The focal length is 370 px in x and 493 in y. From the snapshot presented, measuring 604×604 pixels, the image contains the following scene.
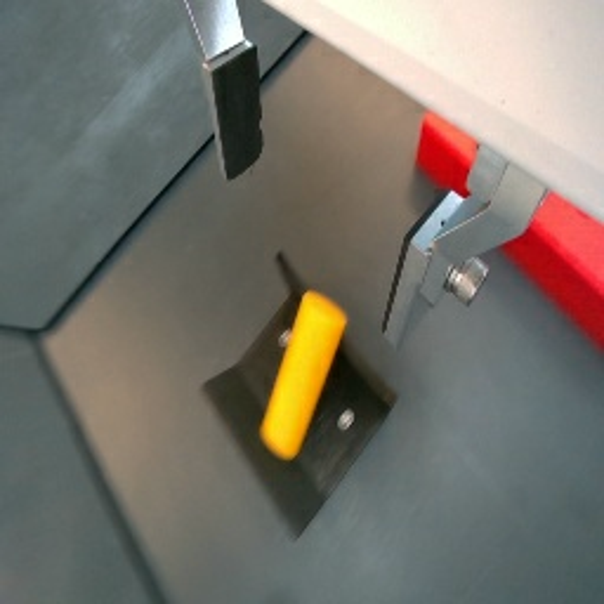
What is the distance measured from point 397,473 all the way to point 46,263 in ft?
1.23

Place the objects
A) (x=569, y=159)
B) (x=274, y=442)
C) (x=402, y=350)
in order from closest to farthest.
(x=569, y=159) < (x=274, y=442) < (x=402, y=350)

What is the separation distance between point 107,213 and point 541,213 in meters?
0.40

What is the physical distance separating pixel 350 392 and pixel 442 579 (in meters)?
0.13

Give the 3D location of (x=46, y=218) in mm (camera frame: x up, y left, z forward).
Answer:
(64, 253, 370)

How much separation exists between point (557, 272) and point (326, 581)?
10.31 inches

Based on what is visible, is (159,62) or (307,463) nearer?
(307,463)

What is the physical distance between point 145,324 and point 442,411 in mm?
290

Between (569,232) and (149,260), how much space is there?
1.250ft

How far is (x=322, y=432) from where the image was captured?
1.032 feet

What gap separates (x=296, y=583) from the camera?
11.69 inches

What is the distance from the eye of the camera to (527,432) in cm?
29.5

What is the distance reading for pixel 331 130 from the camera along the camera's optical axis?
39.2 centimetres

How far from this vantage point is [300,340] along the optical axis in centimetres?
26.9

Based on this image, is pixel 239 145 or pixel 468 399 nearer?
pixel 239 145

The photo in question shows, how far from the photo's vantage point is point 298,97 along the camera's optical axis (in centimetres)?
40.9

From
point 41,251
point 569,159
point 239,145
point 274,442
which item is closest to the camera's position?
point 569,159

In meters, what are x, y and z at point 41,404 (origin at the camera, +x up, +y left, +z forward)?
(-0.075, 0.246, 0.354)

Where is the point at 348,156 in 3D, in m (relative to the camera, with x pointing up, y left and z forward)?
(0.113, -0.055, 0.382)

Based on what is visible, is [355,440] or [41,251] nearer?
[355,440]

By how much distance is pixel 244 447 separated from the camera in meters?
0.29

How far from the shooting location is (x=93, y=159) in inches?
14.71

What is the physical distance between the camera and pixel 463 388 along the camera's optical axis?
311mm
